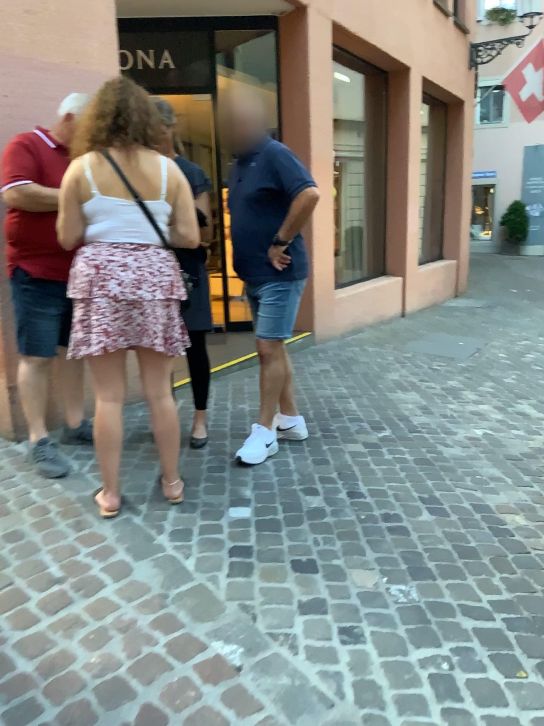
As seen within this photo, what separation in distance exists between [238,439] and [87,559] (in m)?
1.27

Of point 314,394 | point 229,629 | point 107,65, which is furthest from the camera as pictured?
point 314,394

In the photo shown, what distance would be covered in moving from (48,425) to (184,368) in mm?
800

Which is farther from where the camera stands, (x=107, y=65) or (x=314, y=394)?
(x=314, y=394)

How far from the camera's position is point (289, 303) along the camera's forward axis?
9.57 ft

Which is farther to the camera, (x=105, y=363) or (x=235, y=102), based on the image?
(x=235, y=102)

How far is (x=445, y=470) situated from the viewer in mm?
2908

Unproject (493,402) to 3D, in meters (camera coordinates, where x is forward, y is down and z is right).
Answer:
(4.11, 0.32, 1.51)

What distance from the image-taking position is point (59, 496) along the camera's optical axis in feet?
8.14

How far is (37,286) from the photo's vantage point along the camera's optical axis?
2.70 metres

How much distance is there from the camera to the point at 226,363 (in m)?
4.84

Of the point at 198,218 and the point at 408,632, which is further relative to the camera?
the point at 198,218

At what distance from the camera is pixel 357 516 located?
238 cm

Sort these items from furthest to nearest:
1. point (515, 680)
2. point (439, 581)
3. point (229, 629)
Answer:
point (439, 581)
point (229, 629)
point (515, 680)

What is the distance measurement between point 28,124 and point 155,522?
2032 mm

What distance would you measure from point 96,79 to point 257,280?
150 cm

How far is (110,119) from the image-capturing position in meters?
2.16

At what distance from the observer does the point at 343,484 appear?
268 cm

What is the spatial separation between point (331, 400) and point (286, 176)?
66.7 inches

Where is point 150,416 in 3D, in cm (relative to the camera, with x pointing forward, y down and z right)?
(231, 24, -46)

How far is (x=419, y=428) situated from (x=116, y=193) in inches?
87.2

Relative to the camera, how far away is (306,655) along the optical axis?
1.60 m

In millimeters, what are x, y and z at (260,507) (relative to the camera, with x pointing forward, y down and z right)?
(2434, 613, -41)
